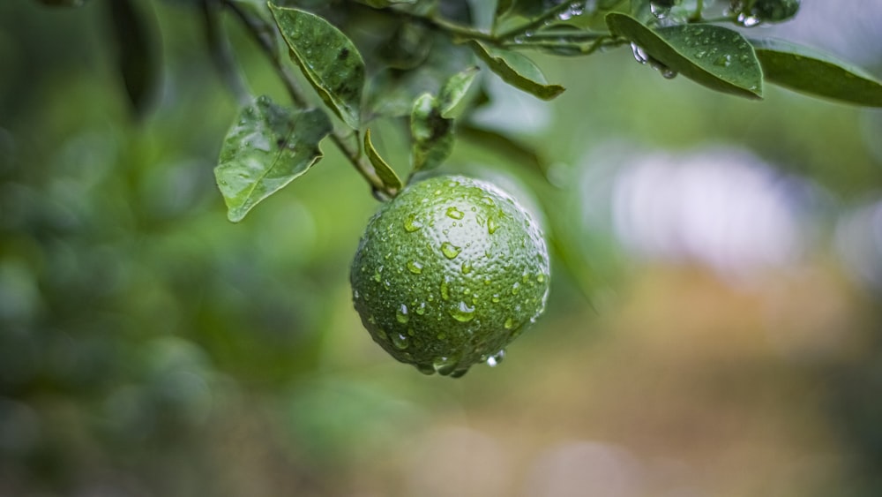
Q: What's the distance from my viewpoint to the dark green leaf at pixel 698,53? No need to be exact.
A: Approximately 317 mm.
Q: i need the depth for the green fruit
No need to be exact.
A: Approximately 336 mm.
Q: Let me know the depth of pixel 751,2. No need to be exact.
A: Approximately 342 mm.
Q: depth from camera for pixel 640,5
No need to be exact.
A: Approximately 337 mm.
